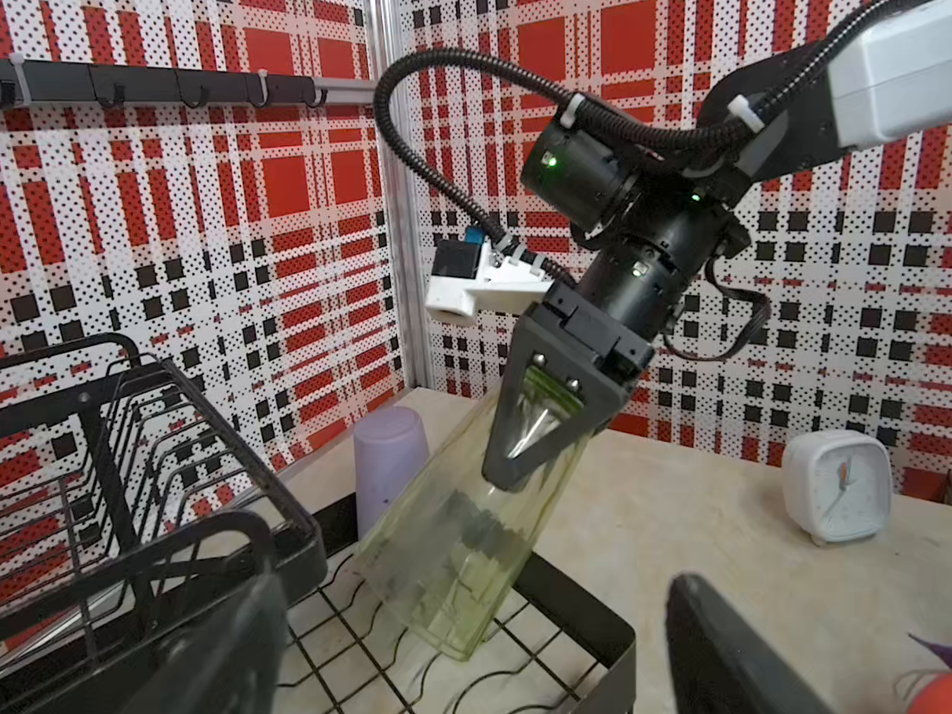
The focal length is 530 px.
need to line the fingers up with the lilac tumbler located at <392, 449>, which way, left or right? left
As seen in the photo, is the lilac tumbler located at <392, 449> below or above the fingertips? above
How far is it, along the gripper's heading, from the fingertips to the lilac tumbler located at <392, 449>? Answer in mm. 290
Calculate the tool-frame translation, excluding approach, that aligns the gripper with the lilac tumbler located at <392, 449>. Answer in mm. left 67 and down 220
